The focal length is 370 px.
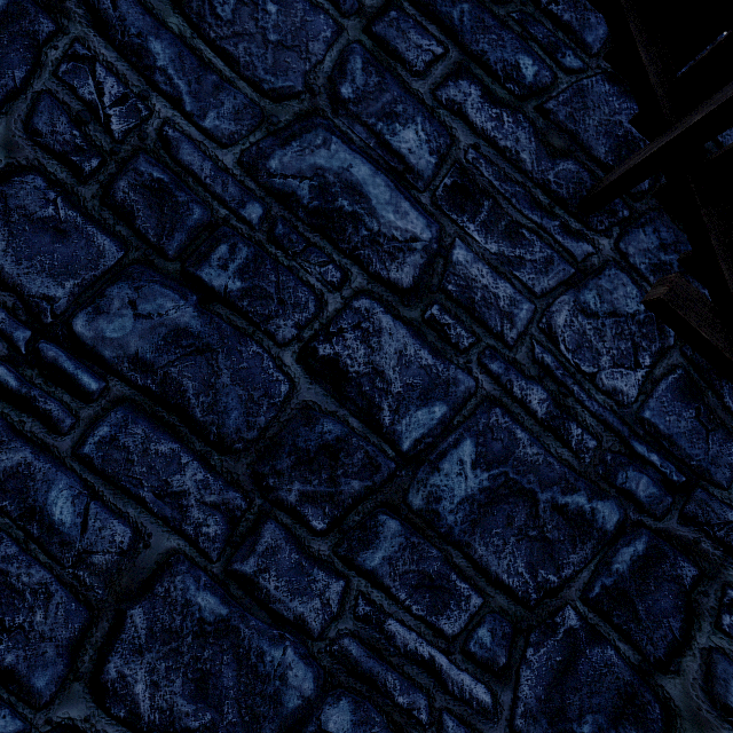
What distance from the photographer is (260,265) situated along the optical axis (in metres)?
2.03

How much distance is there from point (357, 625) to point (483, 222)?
94.2 inches

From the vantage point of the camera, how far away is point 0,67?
1.94m

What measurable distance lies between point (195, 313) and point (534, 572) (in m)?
2.41

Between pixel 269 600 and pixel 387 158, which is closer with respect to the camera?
pixel 269 600

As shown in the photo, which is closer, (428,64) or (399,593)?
(399,593)

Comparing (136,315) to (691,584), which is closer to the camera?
(136,315)

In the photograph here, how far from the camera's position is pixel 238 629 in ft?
6.40

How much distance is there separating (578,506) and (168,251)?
274cm

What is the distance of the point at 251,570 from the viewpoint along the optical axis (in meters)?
1.97

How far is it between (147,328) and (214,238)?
60cm

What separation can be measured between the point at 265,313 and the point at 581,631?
101 inches

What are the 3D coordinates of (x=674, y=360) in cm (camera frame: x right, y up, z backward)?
(189, 4, -225)

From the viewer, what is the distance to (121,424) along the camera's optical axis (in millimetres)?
1933

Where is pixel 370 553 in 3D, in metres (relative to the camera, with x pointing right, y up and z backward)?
(0.02, -1.04, -2.03)

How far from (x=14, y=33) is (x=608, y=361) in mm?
3776

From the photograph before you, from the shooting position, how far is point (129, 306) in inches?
77.2

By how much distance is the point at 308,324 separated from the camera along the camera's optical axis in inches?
80.5

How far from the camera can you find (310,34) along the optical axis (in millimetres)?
2109

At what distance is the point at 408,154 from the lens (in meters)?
2.14

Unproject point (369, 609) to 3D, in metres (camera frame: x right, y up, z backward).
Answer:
(0.02, -1.34, -2.02)
